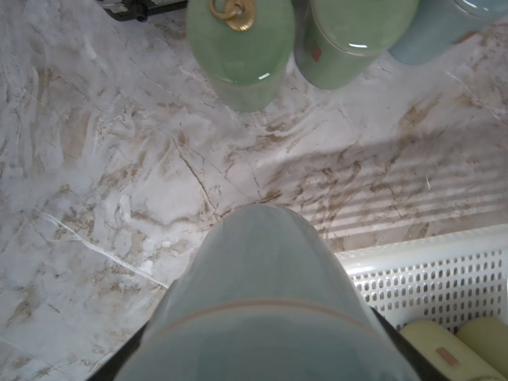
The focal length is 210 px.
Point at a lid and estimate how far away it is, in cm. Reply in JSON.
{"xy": [238, 57], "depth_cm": 15.1}
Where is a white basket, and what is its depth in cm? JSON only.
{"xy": [501, 271], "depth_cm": 27.1}
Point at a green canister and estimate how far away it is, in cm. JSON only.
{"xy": [353, 29], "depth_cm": 15.2}
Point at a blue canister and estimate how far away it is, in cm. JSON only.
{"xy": [446, 20], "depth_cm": 16.9}
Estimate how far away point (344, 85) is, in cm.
23.4
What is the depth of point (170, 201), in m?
0.255
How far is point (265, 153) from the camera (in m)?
0.249
